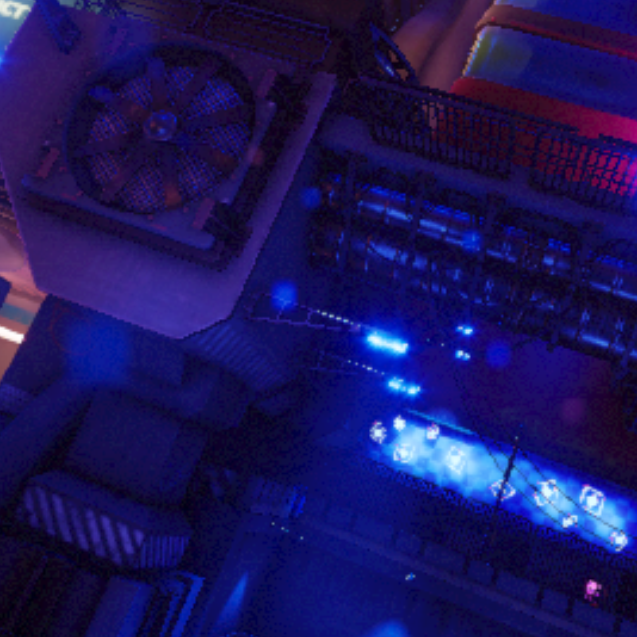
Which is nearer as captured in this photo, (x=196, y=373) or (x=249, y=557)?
(x=196, y=373)

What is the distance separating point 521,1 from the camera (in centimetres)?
3940

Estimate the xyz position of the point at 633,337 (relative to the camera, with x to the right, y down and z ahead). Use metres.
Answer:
(6.60, 0.36, 15.39)

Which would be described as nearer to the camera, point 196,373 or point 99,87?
point 99,87

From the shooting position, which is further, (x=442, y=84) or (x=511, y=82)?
(x=442, y=84)

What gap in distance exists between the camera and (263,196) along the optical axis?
15068 millimetres

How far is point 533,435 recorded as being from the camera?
32865 mm

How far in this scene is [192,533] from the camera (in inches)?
748

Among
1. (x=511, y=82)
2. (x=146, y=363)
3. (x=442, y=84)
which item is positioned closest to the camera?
(x=146, y=363)

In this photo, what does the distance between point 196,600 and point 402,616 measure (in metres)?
7.94

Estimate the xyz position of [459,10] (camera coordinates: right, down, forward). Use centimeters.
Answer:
(1003, -2175, 5152)

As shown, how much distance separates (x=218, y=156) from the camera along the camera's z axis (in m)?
14.6

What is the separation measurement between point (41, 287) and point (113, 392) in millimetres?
3356

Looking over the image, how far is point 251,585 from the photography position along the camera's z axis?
81.3 ft

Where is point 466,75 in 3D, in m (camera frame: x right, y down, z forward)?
(7.93, -12.96, 38.97)

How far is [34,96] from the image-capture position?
54.8 feet

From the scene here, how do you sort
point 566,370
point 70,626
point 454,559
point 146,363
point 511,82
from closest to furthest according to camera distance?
point 70,626, point 146,363, point 454,559, point 566,370, point 511,82

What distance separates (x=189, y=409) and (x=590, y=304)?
8.75m

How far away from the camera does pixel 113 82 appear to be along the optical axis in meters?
15.8

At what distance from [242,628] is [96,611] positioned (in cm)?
1092

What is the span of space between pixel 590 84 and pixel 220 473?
27.7m

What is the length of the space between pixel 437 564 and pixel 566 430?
408 inches

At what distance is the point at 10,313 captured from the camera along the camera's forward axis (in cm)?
6822
